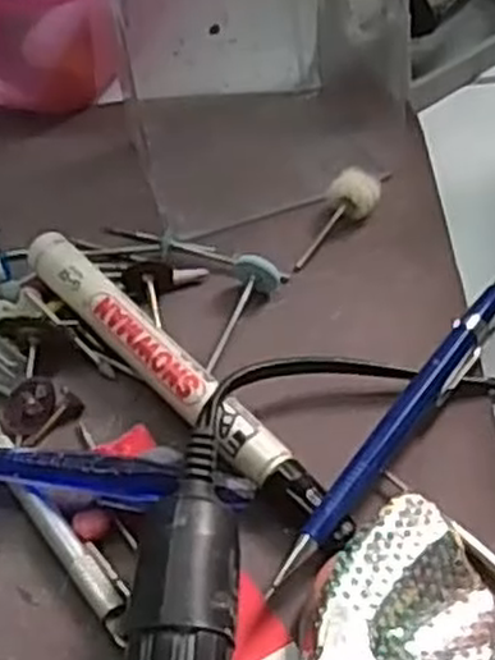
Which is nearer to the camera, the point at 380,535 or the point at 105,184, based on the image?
the point at 380,535

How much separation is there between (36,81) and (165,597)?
0.241 meters

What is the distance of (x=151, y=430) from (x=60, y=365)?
0.040 meters

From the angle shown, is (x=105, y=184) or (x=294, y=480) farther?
(x=105, y=184)

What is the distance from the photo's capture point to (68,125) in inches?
15.43

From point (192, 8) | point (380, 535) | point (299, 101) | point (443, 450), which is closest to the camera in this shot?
point (380, 535)

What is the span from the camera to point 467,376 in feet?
0.967

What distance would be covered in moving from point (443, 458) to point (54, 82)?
0.729ft

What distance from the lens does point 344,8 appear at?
384 mm

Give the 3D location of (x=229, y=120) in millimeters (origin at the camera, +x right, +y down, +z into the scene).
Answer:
(-7, -84, 388)

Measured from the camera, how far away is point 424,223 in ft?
1.130

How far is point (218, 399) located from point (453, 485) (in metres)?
0.075

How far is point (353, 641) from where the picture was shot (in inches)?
8.78

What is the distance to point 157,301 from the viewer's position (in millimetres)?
321

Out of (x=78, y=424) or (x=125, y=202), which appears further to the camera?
(x=125, y=202)

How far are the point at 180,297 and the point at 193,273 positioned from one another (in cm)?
1.1

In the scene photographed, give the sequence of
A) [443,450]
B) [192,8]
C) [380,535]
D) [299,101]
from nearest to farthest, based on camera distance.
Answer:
[380,535] < [443,450] < [192,8] < [299,101]

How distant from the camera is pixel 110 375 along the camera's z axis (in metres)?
0.306

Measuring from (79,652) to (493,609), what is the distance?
111mm

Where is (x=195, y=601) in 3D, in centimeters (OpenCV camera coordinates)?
(-1.3, 6.8, 22.7)

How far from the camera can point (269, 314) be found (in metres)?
0.321

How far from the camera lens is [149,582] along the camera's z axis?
0.229 metres

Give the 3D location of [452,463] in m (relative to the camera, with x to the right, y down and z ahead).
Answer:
(0.062, 0.041, 0.277)
